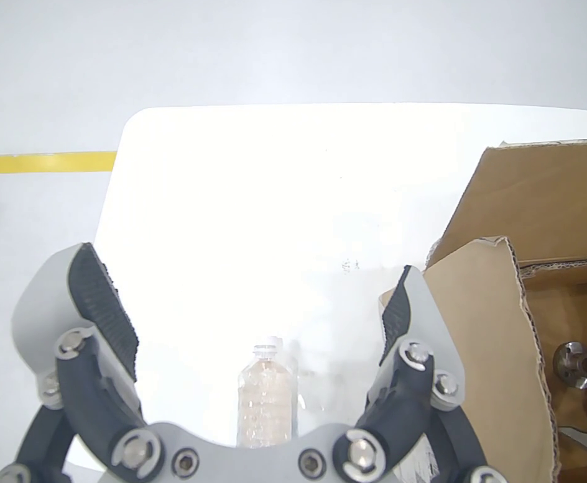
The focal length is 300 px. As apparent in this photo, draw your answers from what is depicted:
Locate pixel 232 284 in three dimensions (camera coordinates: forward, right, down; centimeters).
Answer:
(42.6, -8.9, 6.3)

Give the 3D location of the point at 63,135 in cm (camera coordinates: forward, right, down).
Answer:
(123.6, -105.8, -49.8)

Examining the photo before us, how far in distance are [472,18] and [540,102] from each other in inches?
19.36

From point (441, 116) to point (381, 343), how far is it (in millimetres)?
371

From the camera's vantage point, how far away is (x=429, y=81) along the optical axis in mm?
1283

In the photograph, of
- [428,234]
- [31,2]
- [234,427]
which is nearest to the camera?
[234,427]

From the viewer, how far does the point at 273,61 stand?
132.2cm

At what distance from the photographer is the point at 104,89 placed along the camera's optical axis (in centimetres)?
130.7

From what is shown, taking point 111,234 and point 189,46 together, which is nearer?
point 111,234

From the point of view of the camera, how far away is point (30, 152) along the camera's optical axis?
47.77 inches

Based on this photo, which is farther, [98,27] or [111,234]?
[98,27]

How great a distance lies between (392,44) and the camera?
1.34m

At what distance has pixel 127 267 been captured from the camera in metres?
0.43

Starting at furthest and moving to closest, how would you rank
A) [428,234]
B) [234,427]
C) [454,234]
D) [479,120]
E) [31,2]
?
[31,2], [479,120], [428,234], [234,427], [454,234]

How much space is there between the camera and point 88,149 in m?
1.21

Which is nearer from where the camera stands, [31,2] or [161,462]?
[161,462]

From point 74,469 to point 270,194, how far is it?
1.672 ft

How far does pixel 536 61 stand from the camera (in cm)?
131.8

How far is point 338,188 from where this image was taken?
18.58 inches

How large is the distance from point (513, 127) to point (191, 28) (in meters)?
1.50

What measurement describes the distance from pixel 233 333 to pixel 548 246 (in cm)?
34.8

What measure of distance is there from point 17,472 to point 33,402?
4.356 ft

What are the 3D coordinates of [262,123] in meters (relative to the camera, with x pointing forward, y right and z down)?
(0.509, -0.053, -0.200)
